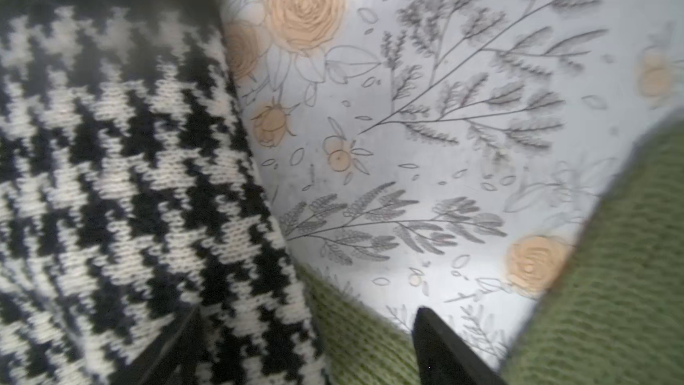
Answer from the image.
can u tell if the green knitted cloth at pixel (606,345) is left or right of gripper
right
Q: in the gripper's frame, how should the end effector translate to align with the fabric at pixel (100,220) (centimetres)? A rough figure will do.
8 to the left, then 3 up
